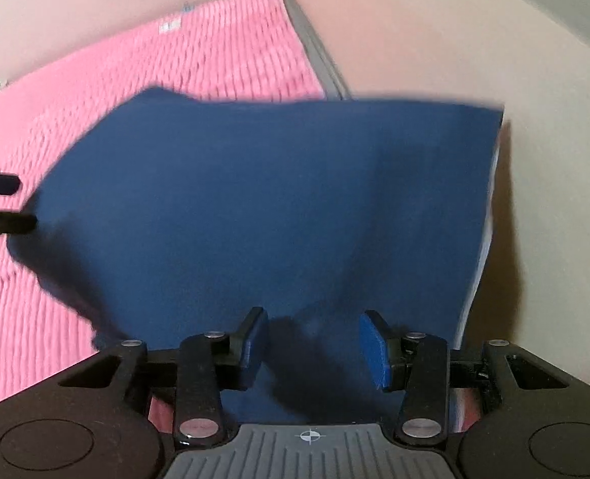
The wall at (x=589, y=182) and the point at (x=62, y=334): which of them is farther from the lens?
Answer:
The point at (x=62, y=334).
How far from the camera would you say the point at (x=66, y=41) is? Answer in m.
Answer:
Approx. 1.082 m.
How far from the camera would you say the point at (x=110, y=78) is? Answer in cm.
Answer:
Approx. 78.8 cm.
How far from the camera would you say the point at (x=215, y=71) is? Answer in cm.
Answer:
Approx. 70.1 cm.
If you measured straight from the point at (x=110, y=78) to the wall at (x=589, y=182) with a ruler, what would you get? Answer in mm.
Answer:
Approx. 957 mm.
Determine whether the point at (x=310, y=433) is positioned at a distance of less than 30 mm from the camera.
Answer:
No.
